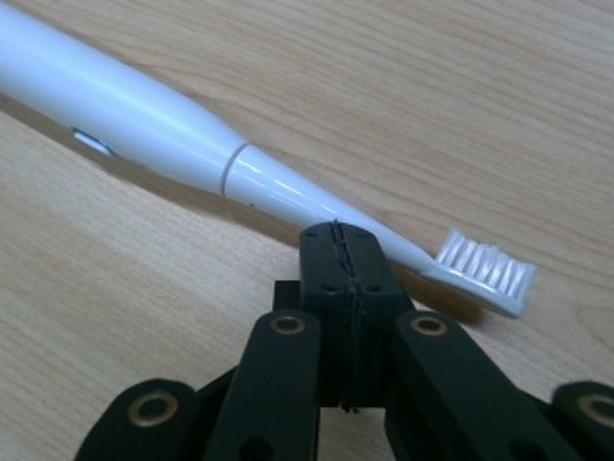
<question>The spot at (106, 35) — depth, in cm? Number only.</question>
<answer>14.6</answer>
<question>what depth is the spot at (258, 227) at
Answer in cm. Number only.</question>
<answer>12.3</answer>
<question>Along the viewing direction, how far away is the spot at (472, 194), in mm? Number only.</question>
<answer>127</answer>
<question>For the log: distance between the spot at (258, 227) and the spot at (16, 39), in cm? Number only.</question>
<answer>9.1</answer>
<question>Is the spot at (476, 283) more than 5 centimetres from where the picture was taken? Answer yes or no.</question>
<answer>Yes.</answer>
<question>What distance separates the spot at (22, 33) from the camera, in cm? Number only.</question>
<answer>12.1</answer>
